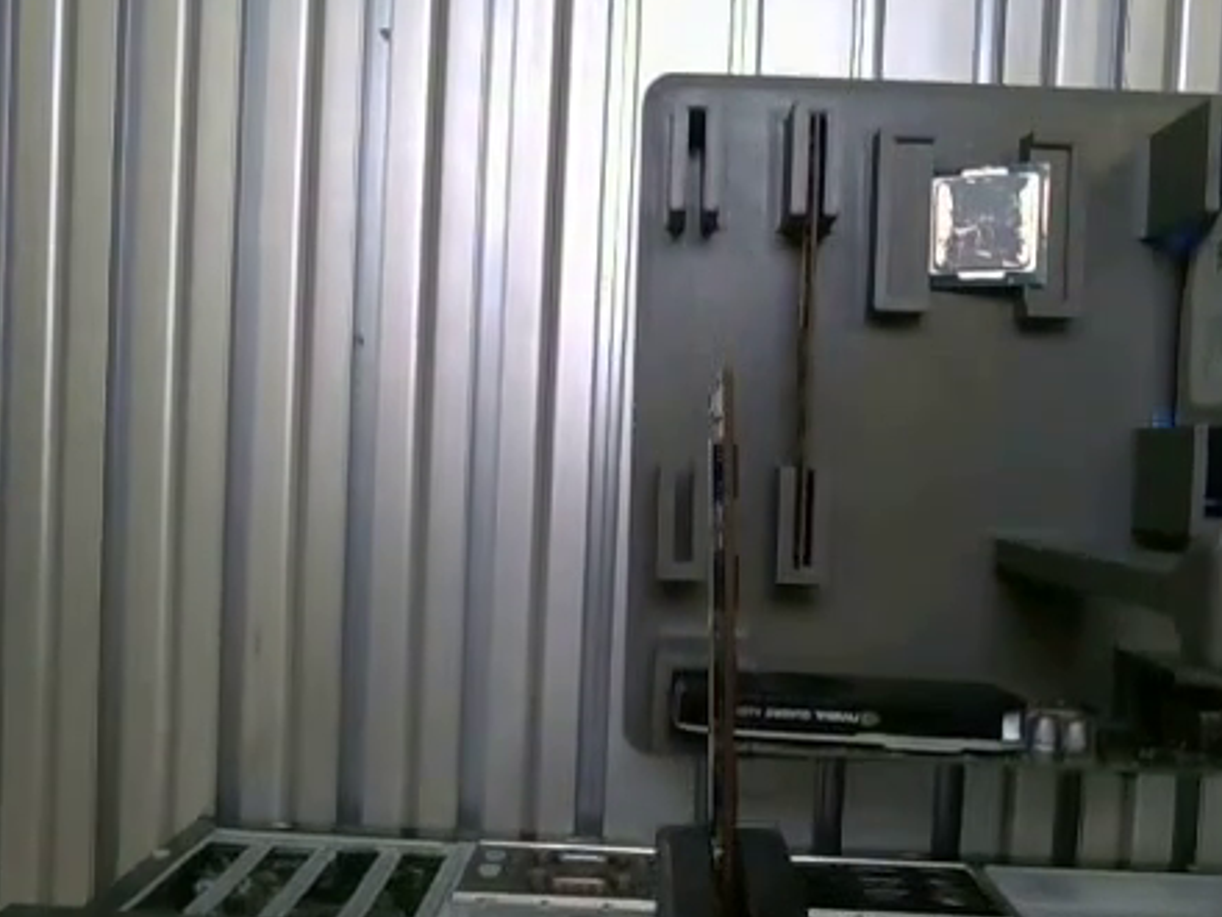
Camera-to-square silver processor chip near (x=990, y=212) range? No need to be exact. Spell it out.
thirty-three centimetres
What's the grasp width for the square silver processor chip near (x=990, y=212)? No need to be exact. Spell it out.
three centimetres
